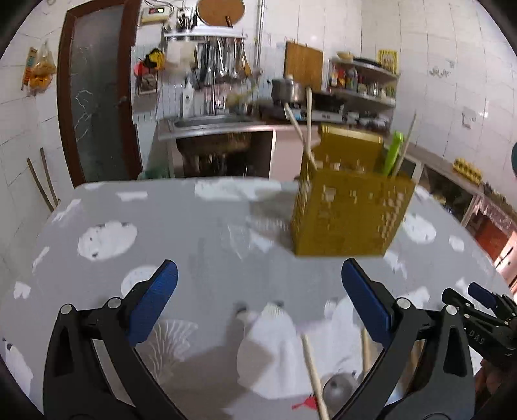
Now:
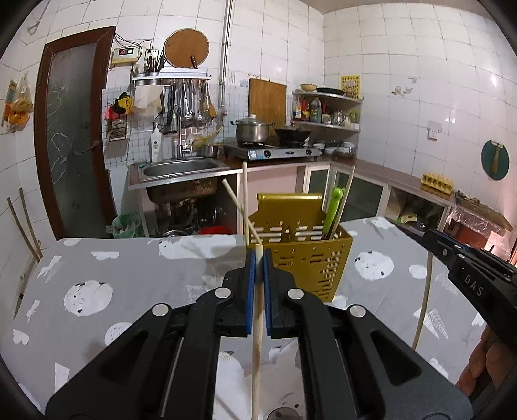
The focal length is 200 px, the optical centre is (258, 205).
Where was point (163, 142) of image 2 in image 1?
[195, 98]
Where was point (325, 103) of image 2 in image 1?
[362, 74]
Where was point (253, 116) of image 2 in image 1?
[290, 77]
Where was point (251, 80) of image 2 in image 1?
[288, 43]
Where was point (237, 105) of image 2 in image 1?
[272, 67]
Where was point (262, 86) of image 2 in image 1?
[298, 50]
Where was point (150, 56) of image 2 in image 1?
[183, 14]
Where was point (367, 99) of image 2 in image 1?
[404, 76]
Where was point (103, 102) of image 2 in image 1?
[132, 59]
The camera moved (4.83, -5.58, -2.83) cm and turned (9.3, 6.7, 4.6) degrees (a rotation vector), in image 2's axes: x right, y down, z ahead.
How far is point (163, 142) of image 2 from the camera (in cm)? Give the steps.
Match in image 1: (195, 98)
Lens distortion: too large to triangulate
Depth ≈ 130.9 cm
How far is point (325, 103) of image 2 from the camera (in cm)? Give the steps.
Match in image 1: (362, 74)
Lens distortion: too large to triangulate
Depth ≈ 184.3 cm
